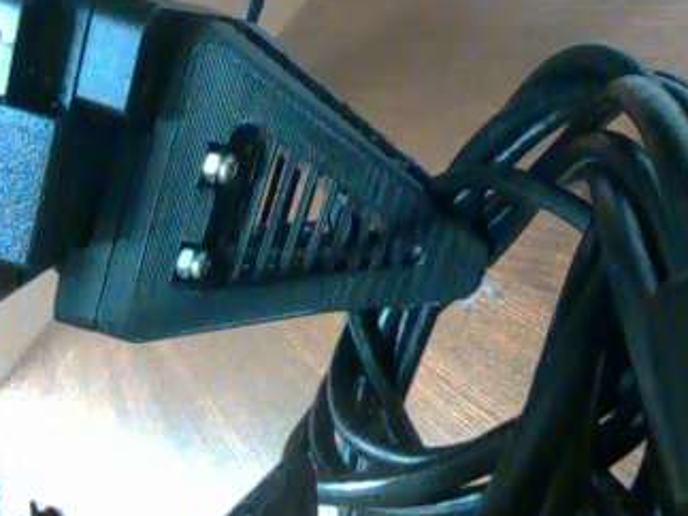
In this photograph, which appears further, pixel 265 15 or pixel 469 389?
pixel 265 15

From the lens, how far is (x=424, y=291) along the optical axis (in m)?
0.16

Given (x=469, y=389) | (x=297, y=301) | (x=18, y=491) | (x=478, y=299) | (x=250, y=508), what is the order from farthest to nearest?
(x=18, y=491) > (x=478, y=299) > (x=469, y=389) > (x=297, y=301) > (x=250, y=508)

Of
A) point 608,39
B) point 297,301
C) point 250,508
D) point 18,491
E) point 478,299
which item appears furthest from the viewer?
point 18,491

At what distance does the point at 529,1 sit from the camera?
0.49 meters

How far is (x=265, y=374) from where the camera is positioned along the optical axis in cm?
46.4

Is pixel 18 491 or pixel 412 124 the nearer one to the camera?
pixel 412 124

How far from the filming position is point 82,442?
611 mm

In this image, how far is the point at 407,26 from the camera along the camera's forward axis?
2.058 feet

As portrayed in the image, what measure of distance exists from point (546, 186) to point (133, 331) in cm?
8.8

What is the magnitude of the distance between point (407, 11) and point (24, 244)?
1.919ft

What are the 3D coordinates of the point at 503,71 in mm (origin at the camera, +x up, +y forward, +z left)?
(129, 464, -111)

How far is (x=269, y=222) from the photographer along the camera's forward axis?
0.15 meters

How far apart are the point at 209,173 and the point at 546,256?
0.24 meters

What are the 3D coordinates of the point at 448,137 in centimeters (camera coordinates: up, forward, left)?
(8.3, 46.7, -7.3)

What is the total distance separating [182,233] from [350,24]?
0.65 m

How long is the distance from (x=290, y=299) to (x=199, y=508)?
1.052ft

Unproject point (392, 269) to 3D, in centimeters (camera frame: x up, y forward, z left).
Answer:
(-0.3, 15.5, -1.2)

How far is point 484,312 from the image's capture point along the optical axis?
34.5cm

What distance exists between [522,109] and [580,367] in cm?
7.2

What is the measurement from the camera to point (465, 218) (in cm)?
15.7

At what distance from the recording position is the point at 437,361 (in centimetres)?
35.1

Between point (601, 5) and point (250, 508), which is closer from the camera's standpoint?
point (250, 508)
